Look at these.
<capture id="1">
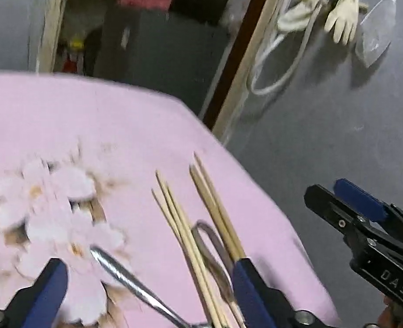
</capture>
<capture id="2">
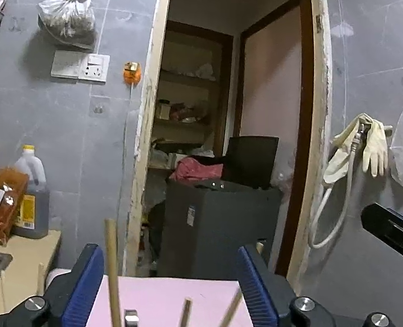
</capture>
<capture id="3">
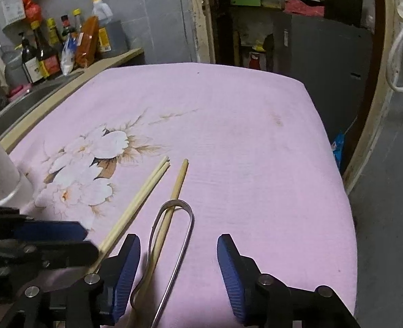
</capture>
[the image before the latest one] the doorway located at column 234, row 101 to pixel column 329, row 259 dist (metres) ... 1.446
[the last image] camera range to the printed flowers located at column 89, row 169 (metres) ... 0.194
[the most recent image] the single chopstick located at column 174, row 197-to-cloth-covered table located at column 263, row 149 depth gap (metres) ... 0.036
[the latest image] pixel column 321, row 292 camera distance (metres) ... 0.063
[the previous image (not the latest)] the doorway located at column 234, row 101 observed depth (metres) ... 2.149
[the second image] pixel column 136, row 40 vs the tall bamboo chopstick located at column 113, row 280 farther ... pixel column 136, row 40
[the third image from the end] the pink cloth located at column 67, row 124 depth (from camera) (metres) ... 0.292
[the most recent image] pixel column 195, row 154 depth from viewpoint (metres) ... 0.199
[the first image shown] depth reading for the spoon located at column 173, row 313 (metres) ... 0.163
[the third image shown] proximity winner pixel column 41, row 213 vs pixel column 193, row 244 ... pixel column 193, row 244
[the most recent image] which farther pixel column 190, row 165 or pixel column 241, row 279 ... pixel column 190, row 165
